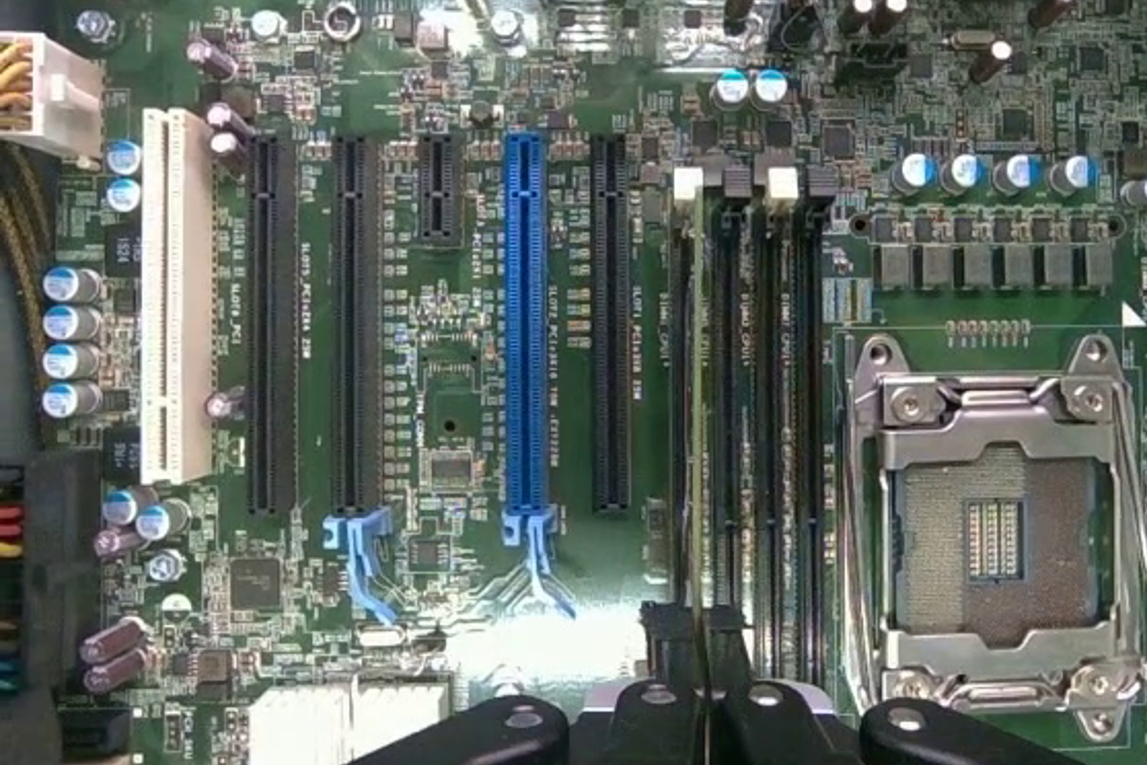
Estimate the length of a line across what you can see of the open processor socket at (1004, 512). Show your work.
Physical size ≈ 8.3 cm
Endpoints: (1004, 375), (1004, 710)
Apparent size = 710 - 375 = 335 px
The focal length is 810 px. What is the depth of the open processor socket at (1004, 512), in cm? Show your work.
Distance = focal length * physical size / apparent size = 810 * 8.3 / 335 = 20.1 cm
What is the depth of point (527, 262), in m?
0.20
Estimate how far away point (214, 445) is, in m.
0.20
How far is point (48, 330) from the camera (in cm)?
18.8
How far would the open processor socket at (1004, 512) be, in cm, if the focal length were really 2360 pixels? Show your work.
Distance = focal length * physical size / apparent size = 2360 * 8.3 / 335 = 58.5 cm
